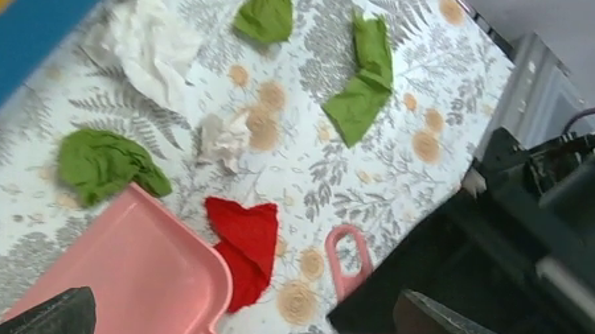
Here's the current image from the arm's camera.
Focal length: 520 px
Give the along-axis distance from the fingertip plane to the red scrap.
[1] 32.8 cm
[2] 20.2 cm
2
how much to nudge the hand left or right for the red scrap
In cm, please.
left 0.4 cm
